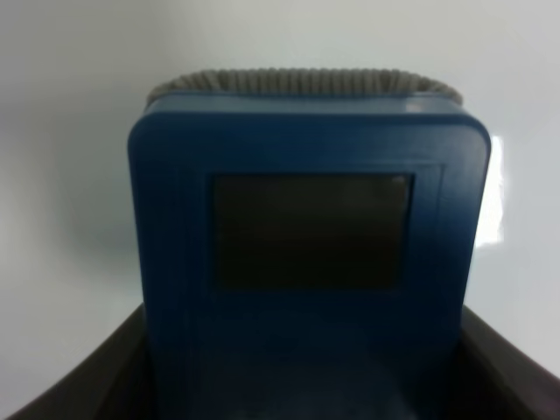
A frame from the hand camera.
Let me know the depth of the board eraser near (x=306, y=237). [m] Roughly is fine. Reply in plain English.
0.08 m, roughly.
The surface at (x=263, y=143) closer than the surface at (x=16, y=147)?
Yes.
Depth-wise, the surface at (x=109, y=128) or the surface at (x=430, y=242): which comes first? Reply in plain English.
The surface at (x=430, y=242) is closer to the camera.
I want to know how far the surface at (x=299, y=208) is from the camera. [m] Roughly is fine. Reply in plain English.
Its depth is about 0.08 m.
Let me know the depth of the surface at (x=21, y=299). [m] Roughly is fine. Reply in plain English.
Its depth is about 0.20 m.
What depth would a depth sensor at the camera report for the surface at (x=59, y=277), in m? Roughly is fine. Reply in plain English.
It's about 0.20 m away.
